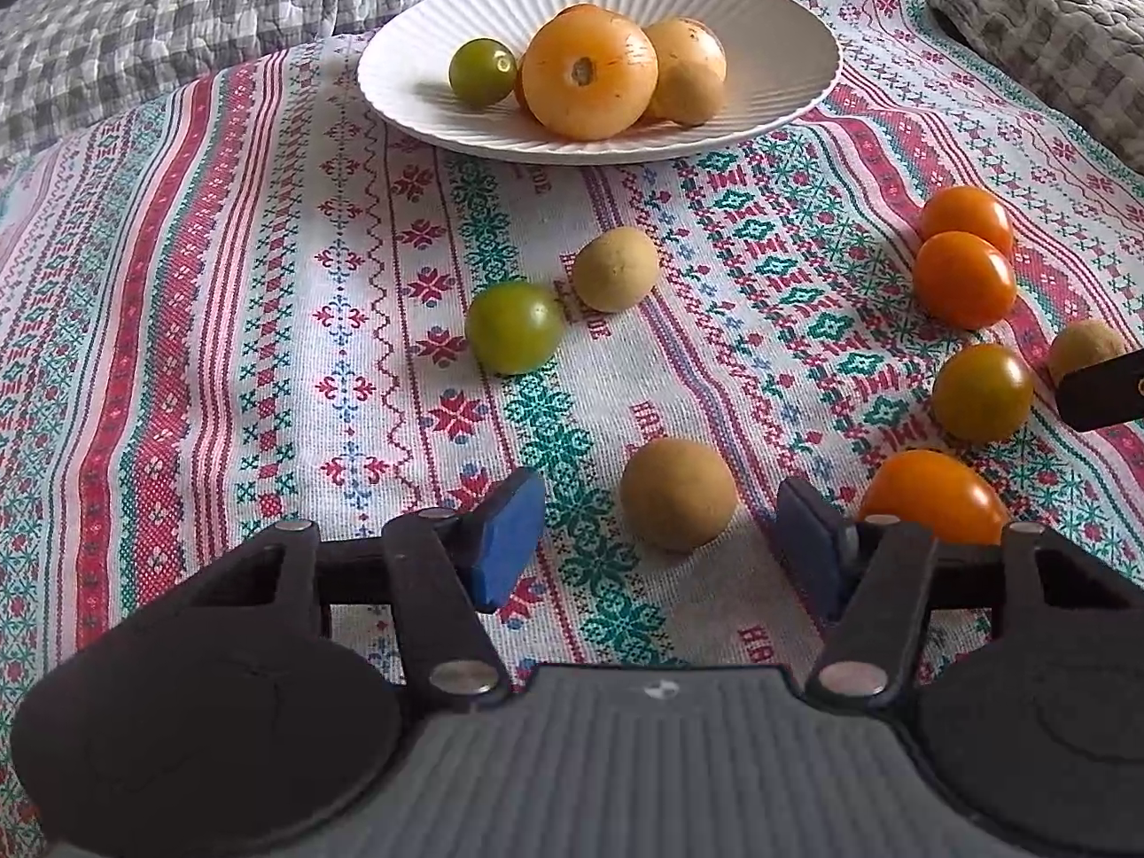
(1) If the tan round fruit at [677, 493] and the small green tomato at [481, 71] were swept leftward together in the camera's view, which of the tan round fruit at [677, 493] or the small green tomato at [481, 71] would be at the back, liable to be bumped from behind?
[A] the small green tomato
[B] the tan round fruit
Solution: B
(2) To widen the gap between the small green tomato at [481, 71] and the tan round fruit at [677, 493] by nudging only the tan round fruit at [677, 493], which side of the tan round fruit at [677, 493] do you touch, right or left, in the camera's view?
[A] right
[B] left
Solution: B
(3) Would the centre of the photo get closer to the cloth at [236, 347] if the cloth at [236, 347] were nudged slightly rightward?
[A] yes
[B] no
Solution: A
(4) Is it correct to say that the tan round fruit at [677, 493] sits farther from the camera than the small green tomato at [481, 71]?
[A] no
[B] yes
Solution: A
(5) Switching sharp focus from the tan round fruit at [677, 493] to the big yellow-orange fruit at [589, 71], should the focus distance move farther or nearer?
[A] farther
[B] nearer
Solution: A
